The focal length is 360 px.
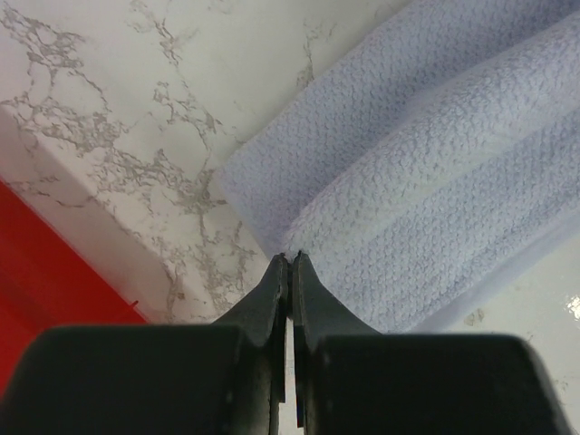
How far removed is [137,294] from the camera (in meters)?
0.22

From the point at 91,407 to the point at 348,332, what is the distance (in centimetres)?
5.3

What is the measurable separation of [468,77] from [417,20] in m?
0.04

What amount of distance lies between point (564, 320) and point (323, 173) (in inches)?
6.61

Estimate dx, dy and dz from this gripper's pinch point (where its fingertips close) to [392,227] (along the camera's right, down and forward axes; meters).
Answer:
(0.054, -0.014, 0.040)

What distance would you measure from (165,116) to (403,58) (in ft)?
0.44

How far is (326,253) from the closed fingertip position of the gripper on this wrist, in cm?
1.6

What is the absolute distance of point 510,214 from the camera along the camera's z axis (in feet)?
0.64

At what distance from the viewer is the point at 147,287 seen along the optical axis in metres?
0.22

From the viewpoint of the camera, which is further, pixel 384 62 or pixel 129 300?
pixel 129 300

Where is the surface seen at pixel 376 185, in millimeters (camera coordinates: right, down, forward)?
(35, -15, 155)

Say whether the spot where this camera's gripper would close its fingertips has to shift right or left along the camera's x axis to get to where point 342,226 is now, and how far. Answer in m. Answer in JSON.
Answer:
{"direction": "right", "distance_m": 0.021}

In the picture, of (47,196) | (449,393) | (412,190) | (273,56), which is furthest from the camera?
(47,196)

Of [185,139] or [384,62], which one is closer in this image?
[384,62]

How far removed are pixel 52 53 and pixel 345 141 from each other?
0.570 feet

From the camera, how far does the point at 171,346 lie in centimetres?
3.3

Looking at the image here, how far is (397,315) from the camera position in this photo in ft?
0.67

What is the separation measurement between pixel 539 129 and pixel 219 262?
0.619 ft

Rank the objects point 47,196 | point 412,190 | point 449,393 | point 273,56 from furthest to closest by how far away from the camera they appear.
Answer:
point 47,196 > point 273,56 > point 412,190 > point 449,393

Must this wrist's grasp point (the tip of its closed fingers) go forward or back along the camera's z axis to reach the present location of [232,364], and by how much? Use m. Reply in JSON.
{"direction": "back", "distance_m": 0.114}

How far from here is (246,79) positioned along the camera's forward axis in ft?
0.64

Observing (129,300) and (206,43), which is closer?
(206,43)

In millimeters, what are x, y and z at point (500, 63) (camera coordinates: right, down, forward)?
(96, -72, 164)

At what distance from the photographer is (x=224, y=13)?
190mm

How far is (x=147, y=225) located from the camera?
0.706 feet

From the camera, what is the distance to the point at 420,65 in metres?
0.18

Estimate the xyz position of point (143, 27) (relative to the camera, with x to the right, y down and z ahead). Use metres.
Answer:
(-0.084, -0.105, 0.194)
